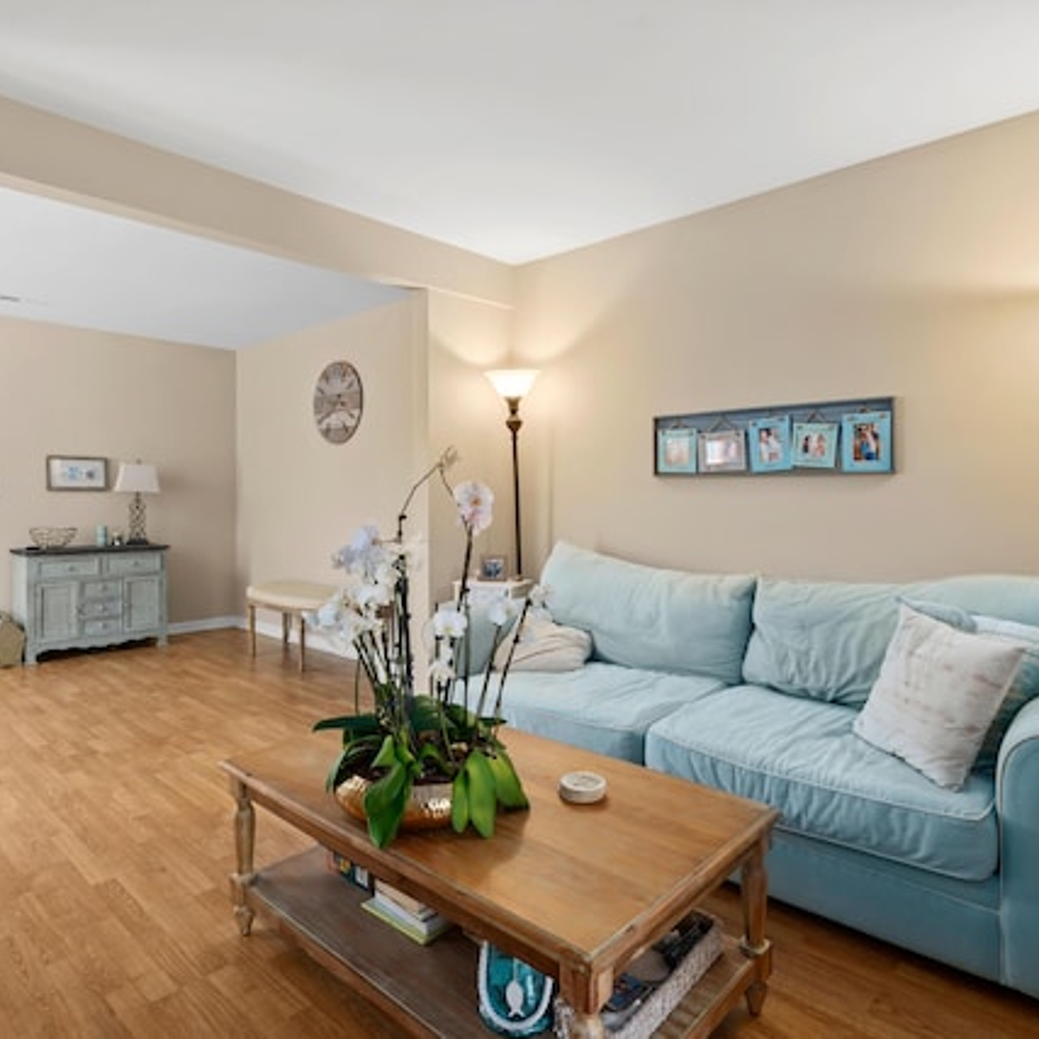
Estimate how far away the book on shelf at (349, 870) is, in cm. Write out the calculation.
Edges: (330, 862), (374, 885)
True span ≈ 13.2 cm
Apparent span = √((374 − 330)² + (885 − 862)²) = 50 px
Focal length ≈ 700 px
Depth = focal length × true span / apparent span = 700 × 13.2 / 50 = 184.8 cm
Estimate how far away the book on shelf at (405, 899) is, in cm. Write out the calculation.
Edges: (375, 882), (436, 915)
True span ≈ 16.0 cm
Apparent span = √((436 − 375)² + (915 − 882)²) = 69 px
Depth = focal length × true span / apparent span = 700 × 16.0 / 69 = 162.3 cm
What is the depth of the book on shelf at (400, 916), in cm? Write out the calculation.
Edges: (371, 896), (439, 937)
True span ≈ 18.0 cm
Apparent span = √((439 − 371)² + (937 − 896)²) = 79 px
Depth = focal length × true span / apparent span = 700 × 18.0 / 79 = 159.5 cm
